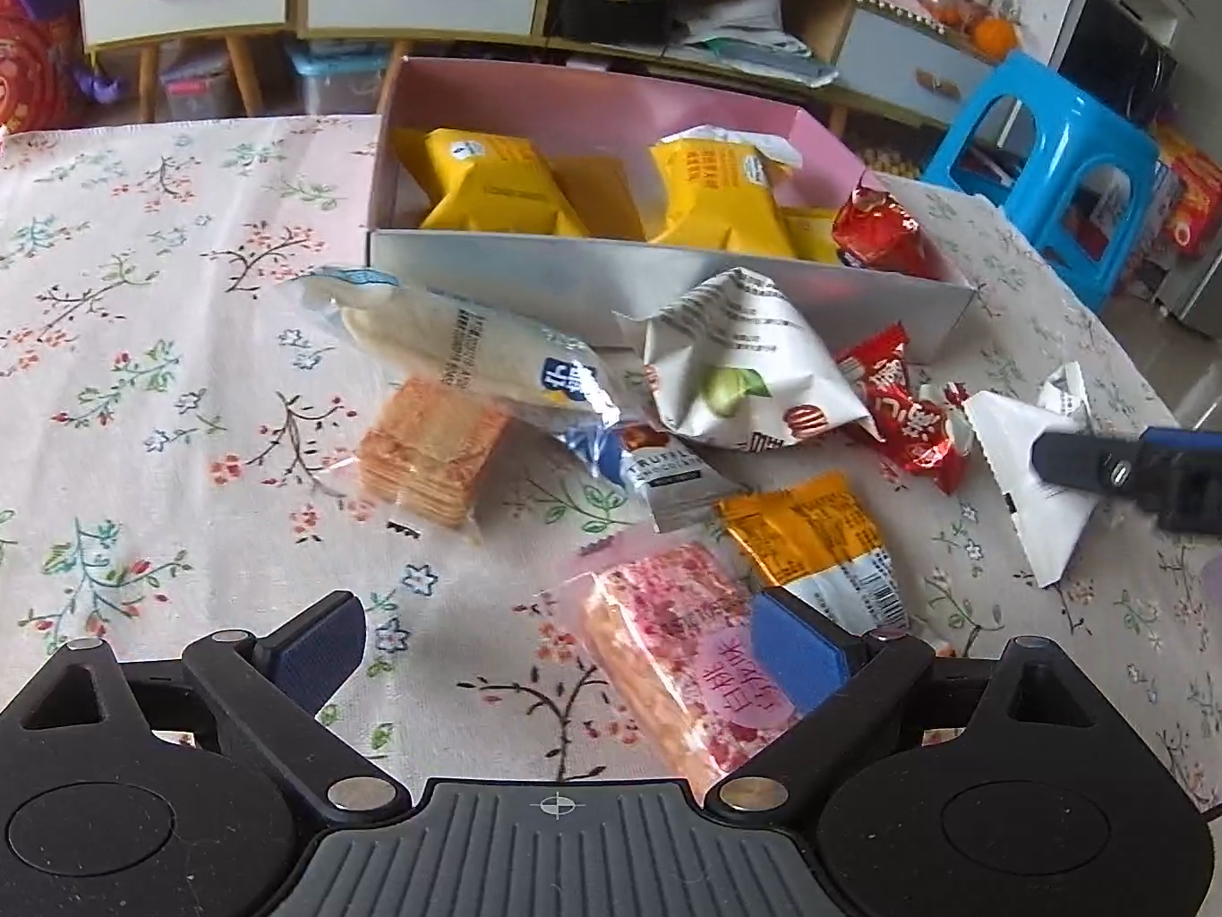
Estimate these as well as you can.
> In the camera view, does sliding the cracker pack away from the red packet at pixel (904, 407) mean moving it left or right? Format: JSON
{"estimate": "left"}
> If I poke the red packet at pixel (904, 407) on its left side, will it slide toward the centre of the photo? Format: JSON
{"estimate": "no"}
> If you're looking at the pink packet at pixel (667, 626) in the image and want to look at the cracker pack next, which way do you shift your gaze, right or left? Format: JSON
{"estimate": "left"}
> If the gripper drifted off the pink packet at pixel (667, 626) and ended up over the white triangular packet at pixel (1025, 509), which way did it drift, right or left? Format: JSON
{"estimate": "right"}
